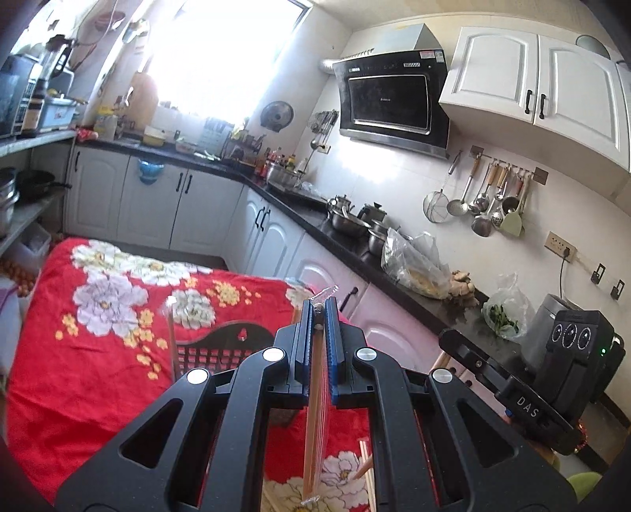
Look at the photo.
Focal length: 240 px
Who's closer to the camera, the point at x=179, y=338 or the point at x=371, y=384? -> point at x=371, y=384
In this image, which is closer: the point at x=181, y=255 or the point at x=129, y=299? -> point at x=129, y=299
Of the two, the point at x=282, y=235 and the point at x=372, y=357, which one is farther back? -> point at x=282, y=235
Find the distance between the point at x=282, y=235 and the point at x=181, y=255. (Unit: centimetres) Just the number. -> 90.2
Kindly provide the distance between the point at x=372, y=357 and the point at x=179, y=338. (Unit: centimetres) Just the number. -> 40.6
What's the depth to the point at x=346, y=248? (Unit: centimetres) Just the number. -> 78.9
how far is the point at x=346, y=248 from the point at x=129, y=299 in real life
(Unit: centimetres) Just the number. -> 63.6
